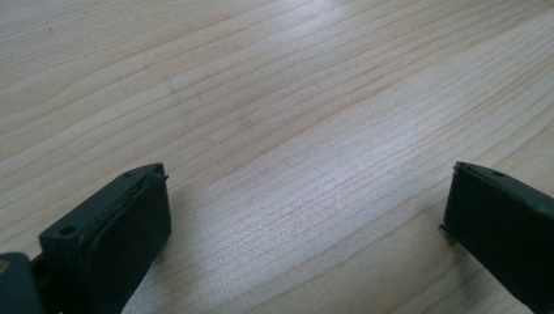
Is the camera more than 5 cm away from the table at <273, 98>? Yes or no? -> yes
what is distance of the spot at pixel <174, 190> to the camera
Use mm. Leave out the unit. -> 103
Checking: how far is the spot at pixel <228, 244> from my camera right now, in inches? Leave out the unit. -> 4
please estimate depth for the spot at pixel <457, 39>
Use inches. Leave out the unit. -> 5
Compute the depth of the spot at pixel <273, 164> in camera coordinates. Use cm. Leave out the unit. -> 11
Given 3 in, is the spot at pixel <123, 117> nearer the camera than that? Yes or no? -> no
